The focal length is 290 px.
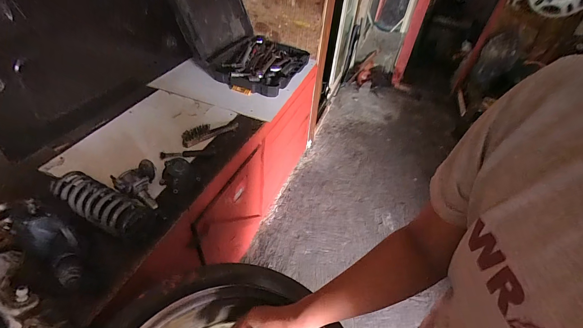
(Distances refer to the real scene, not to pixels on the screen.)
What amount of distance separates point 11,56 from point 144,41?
1.746 ft

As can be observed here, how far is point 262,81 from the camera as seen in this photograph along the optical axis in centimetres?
121.7

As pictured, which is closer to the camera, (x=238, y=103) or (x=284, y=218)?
(x=238, y=103)

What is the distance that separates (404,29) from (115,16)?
2028 mm

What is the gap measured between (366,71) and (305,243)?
5.725ft

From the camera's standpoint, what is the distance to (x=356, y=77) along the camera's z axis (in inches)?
100.79

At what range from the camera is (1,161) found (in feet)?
2.558

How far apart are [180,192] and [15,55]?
544mm

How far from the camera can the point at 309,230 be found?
60.74 inches

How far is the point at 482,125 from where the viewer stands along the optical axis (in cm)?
27.5

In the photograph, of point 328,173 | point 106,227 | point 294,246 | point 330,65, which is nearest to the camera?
point 106,227

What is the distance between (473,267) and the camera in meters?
0.268

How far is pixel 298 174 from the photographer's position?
5.888ft

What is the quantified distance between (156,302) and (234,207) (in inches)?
19.97

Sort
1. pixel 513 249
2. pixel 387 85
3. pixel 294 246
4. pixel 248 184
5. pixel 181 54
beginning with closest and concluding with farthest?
pixel 513 249 < pixel 248 184 < pixel 181 54 < pixel 294 246 < pixel 387 85

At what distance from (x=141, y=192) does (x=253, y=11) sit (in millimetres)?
1228

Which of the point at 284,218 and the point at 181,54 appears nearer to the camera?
the point at 181,54

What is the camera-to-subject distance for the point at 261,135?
1.116 meters

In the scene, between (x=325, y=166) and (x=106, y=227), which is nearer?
(x=106, y=227)

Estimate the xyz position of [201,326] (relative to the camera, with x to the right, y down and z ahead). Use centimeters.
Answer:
(-16.2, 29.3, 52.3)

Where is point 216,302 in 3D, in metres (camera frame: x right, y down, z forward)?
(-0.131, 0.239, 0.502)

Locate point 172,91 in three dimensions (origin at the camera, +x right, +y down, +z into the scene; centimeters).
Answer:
(-48.3, -29.3, 117.4)

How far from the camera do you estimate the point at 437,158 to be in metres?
2.004
